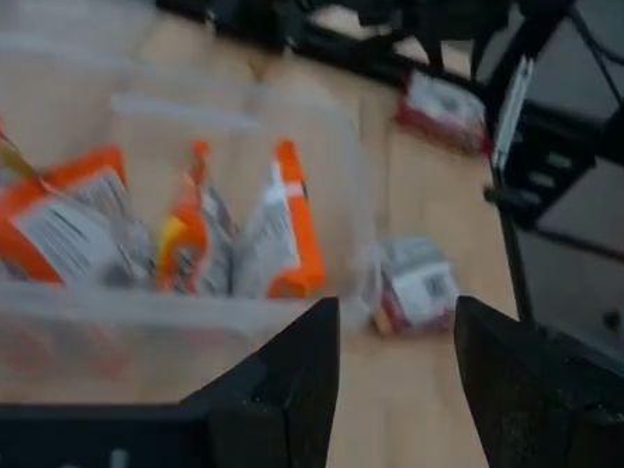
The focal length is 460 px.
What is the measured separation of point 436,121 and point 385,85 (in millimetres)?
117

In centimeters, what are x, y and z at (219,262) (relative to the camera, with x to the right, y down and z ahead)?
(-6.4, 2.0, 33.2)

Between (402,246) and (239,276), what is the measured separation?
0.17 m

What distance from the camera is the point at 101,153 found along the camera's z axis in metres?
0.35

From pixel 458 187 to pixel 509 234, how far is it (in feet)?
0.29

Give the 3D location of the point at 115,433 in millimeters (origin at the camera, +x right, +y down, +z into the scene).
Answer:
(-15, 15, 36)

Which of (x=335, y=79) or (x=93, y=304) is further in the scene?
(x=335, y=79)

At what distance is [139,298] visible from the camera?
223mm

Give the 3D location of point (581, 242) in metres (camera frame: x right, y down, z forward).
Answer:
(1.335, 0.041, 2.119)

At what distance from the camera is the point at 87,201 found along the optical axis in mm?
322

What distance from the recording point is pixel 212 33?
25.42 inches

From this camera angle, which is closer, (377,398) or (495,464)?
(495,464)

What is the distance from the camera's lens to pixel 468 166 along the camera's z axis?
620 mm

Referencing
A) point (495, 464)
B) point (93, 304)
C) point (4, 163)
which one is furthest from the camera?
point (4, 163)

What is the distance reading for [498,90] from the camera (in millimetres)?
670

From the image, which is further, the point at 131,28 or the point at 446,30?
the point at 131,28

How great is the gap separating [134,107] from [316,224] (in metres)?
0.29

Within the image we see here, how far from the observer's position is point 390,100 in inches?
26.09

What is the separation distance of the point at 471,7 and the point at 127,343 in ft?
1.26

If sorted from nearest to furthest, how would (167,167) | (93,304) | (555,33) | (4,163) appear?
(93,304) < (4,163) < (167,167) < (555,33)

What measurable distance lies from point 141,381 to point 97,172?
0.15 metres

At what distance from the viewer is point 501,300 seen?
481mm

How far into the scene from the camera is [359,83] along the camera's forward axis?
0.67 metres
